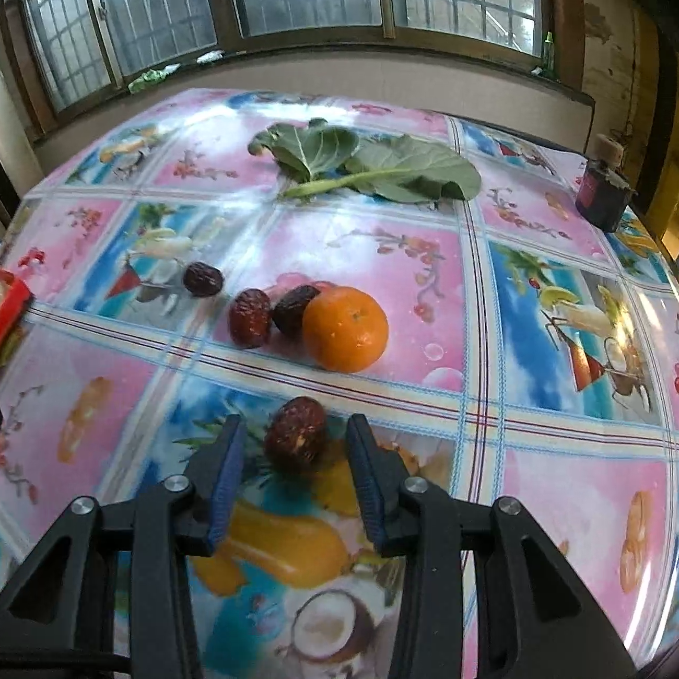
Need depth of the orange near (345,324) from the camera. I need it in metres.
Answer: 0.122 metres.
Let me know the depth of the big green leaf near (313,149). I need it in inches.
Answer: 9.7 inches.
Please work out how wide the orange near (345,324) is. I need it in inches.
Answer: 1.4 inches.
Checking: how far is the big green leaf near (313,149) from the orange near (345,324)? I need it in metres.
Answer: 0.206 metres.
